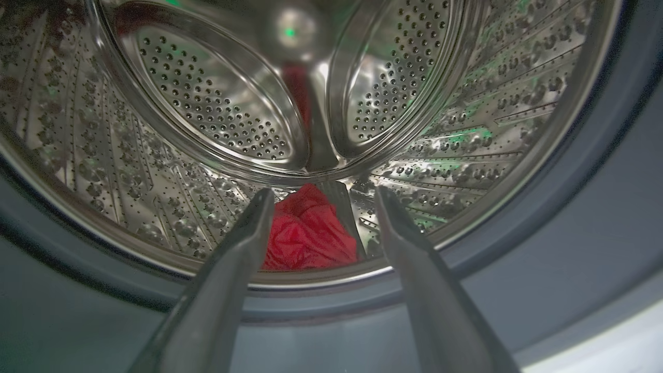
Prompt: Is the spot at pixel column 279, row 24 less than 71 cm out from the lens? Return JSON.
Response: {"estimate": true}

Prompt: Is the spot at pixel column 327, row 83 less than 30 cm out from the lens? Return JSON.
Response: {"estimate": false}

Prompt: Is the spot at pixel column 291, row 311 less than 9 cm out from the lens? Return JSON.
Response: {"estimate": false}

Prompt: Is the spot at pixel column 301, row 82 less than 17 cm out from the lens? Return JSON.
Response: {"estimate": false}

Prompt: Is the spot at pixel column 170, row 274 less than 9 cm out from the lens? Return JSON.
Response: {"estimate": false}

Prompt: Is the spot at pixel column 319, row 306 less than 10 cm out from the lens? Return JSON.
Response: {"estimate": false}

